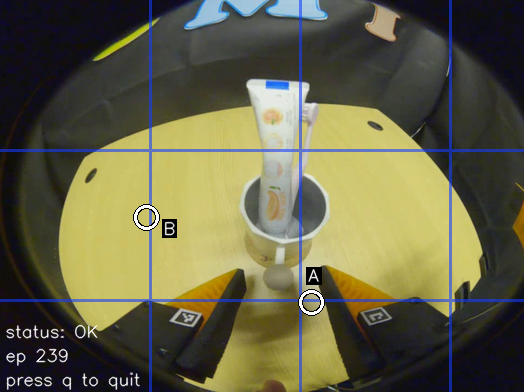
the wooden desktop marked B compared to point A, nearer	point A
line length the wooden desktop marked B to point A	294 millimeters
